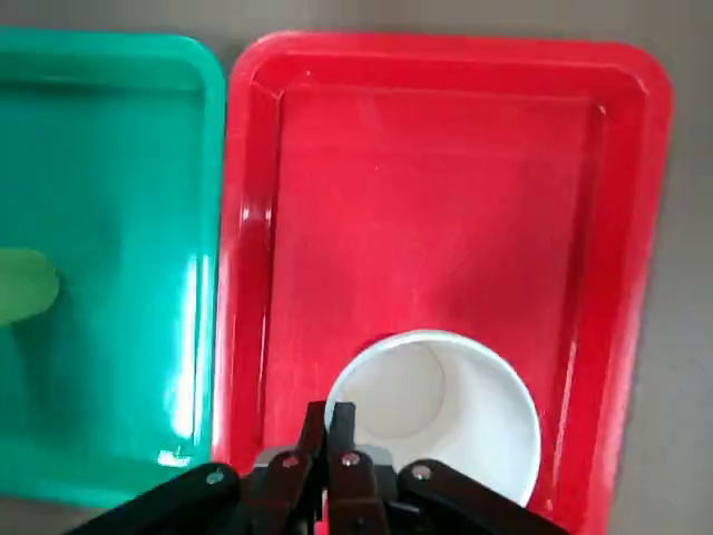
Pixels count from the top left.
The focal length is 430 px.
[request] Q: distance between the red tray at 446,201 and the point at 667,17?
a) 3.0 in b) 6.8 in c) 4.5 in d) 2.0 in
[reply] b)
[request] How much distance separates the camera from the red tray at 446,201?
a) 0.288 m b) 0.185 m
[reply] a)
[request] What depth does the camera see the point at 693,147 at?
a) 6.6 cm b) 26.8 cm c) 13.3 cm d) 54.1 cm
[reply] b)
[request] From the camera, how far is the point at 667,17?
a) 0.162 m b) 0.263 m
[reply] b)
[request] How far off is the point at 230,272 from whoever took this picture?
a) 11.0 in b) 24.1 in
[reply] a)
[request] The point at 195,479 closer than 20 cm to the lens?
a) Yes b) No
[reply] a)
